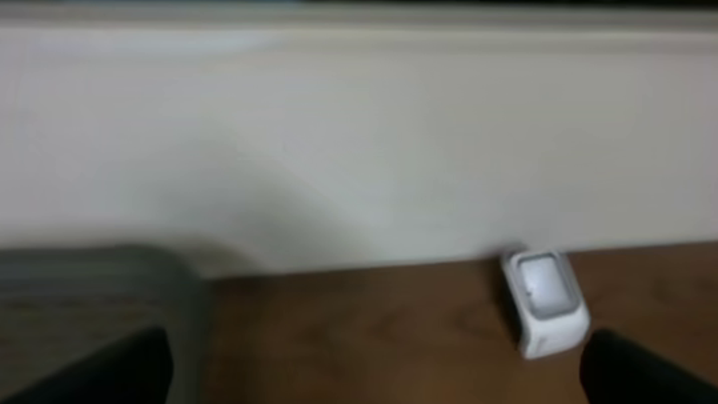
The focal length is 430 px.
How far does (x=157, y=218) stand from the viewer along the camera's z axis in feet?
1.797

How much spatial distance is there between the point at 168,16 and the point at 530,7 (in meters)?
0.363

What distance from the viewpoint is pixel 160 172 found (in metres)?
0.500

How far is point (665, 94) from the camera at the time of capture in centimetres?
49.3

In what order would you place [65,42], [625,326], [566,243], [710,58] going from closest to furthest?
[65,42], [710,58], [625,326], [566,243]

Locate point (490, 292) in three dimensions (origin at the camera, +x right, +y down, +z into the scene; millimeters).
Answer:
(199, 137, 647)

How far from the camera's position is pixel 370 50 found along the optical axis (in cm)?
42.5

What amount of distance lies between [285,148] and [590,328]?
19.56 inches

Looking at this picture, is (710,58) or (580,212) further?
(580,212)

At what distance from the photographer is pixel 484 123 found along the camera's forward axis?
49.6 cm

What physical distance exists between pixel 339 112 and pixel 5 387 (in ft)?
1.356

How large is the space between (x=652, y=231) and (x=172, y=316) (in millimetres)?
721

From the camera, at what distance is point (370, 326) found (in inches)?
23.74

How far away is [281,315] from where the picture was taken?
61.0 centimetres

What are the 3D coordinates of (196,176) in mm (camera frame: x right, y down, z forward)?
(-189, -30, 509)

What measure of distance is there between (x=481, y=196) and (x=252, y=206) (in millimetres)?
303

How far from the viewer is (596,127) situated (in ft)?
1.697

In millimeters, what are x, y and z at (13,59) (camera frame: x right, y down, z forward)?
(-311, -128, 395)

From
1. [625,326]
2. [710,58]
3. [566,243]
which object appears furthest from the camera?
[566,243]

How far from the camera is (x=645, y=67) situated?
465mm

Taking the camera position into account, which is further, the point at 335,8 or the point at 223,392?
the point at 223,392

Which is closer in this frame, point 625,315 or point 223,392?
point 223,392

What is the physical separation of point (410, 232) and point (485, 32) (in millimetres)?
295
